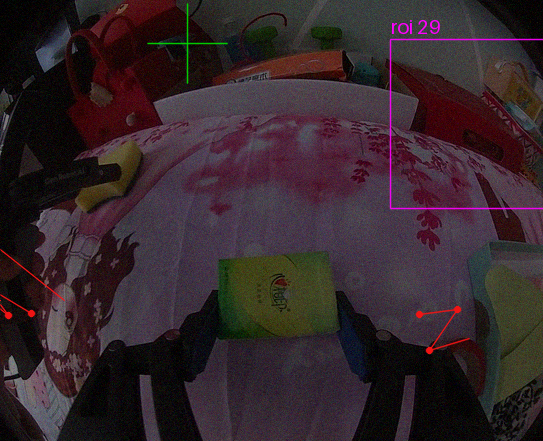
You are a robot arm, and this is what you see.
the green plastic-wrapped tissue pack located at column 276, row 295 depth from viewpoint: 4.1 in
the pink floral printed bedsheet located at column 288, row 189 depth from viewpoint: 6.4 in
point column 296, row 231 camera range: 5.7 in
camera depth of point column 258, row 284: 4.2 in
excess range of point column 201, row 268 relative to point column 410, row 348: 2.7 in
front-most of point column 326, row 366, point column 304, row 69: point column 326, row 366
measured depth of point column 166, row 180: 7.2 in
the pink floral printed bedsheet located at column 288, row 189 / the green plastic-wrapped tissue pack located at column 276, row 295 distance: 3.5 in
